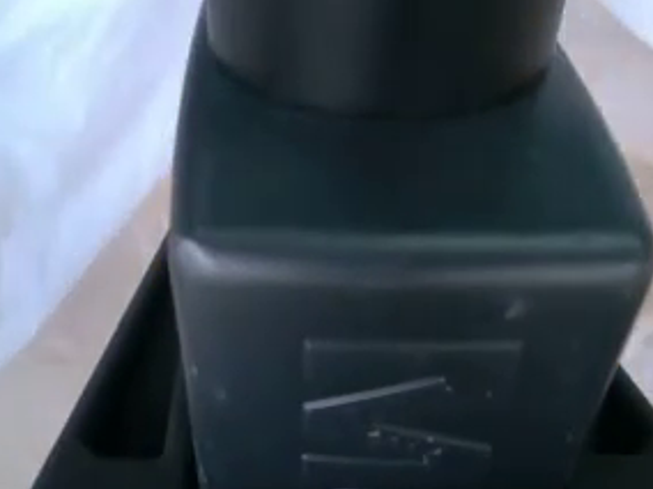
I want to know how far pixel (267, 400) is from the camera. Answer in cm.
6.1 centimeters

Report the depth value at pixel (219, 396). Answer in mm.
61 millimeters

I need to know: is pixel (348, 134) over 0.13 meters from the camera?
No

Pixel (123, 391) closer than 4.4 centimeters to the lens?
No

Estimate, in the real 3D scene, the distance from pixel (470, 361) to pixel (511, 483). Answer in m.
0.018 meters

